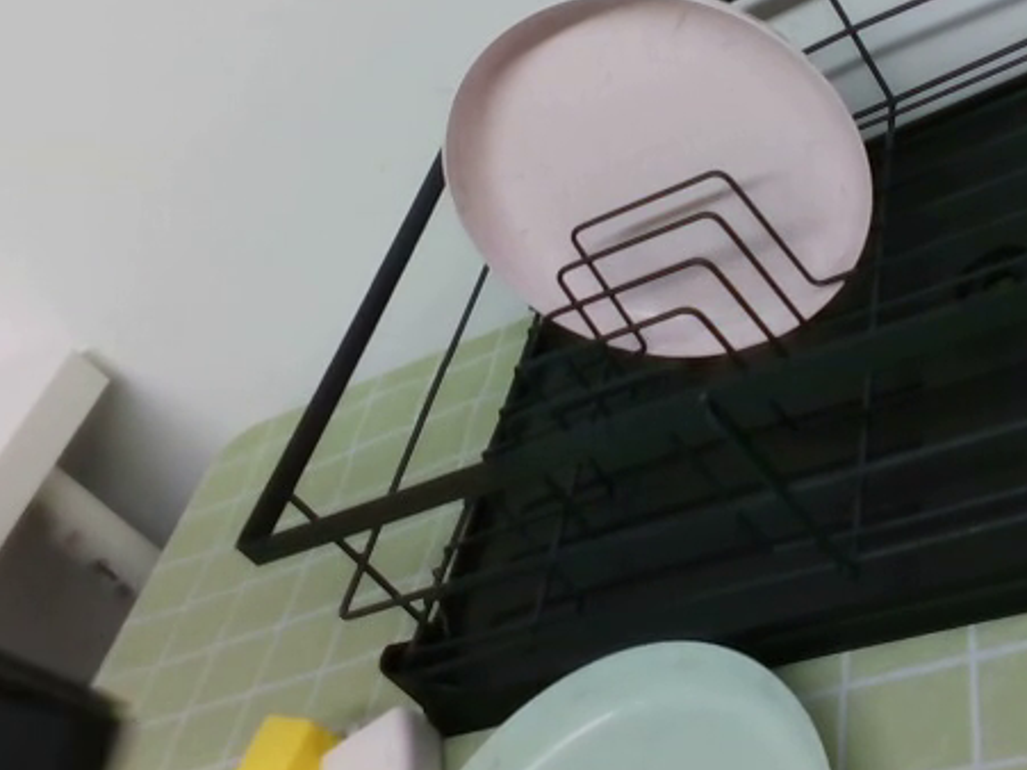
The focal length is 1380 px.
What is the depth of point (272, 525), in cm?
55.2
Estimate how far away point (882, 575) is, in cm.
48.9
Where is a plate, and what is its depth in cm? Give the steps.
Location: (615, 99)
Endpoints: (447, 175), (868, 175)
Size in pixels = 868 - 447 = 421 px
Actual size ≈ 19.2 cm
Depth = focal length * actual size / size in pixels = 1380 * 19.2 / 421 = 62.9 cm
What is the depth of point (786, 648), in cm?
51.6
